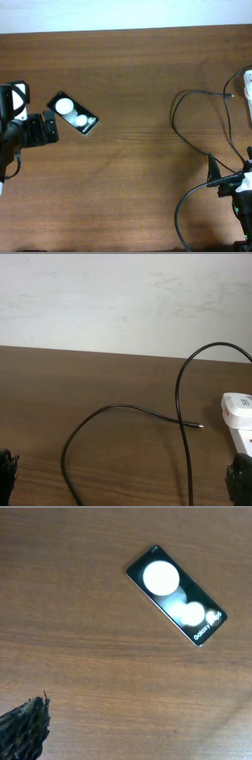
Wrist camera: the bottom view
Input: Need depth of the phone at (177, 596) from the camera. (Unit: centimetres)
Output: Approximately 35.2cm.
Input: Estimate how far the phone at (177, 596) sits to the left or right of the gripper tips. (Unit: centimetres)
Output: 2.9cm right or so.
